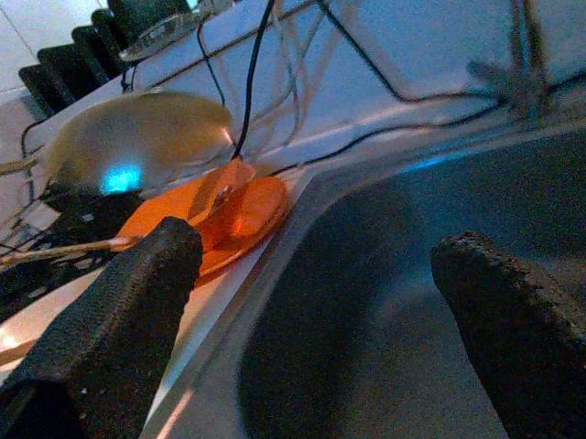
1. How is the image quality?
Dim, grainy and rather blurry.
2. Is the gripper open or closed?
The gripper is open.
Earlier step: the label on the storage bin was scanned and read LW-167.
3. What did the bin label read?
The bin label read LW-167.
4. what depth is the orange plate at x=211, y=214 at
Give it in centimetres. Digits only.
36.4
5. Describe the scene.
Two dark, rough-textured gripper fingers reach in over a dark grey, basin-like surface. To the left are a bright orange round object, a shiny rounded item with a bluish glint and some stick-like handles. Dark cables run along a pale blue wall behind them.
